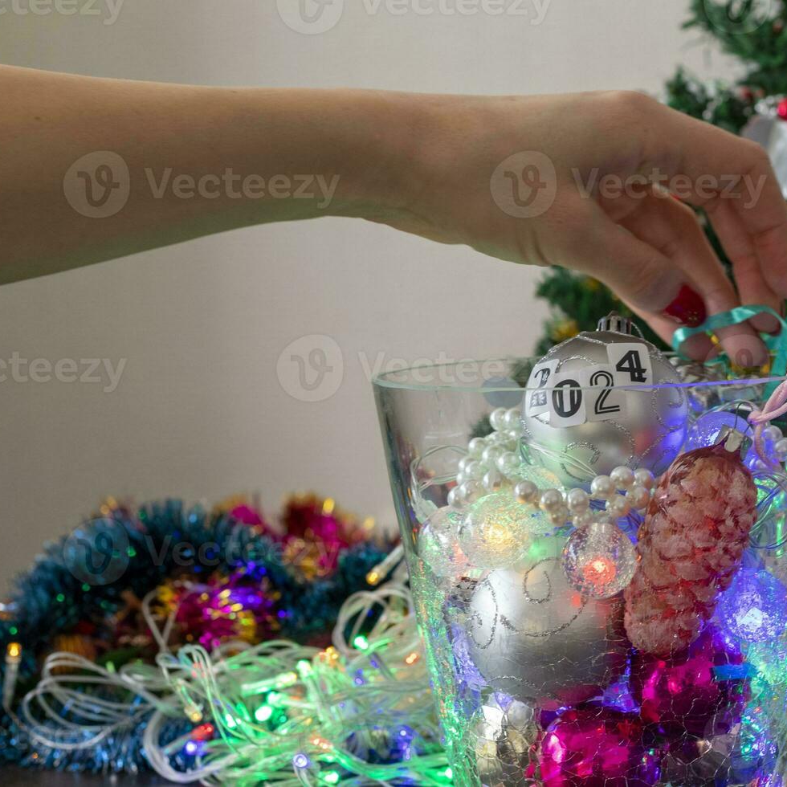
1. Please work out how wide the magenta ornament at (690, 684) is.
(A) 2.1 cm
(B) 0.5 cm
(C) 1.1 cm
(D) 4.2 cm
(D) 4.2 cm
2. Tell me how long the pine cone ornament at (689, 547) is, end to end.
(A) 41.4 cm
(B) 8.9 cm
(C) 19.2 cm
(B) 8.9 cm
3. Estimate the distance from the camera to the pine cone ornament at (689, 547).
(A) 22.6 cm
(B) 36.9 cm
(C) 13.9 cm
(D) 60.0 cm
(D) 60.0 cm
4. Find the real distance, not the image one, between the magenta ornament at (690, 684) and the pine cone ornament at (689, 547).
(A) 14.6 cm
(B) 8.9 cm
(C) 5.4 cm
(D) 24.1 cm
(C) 5.4 cm
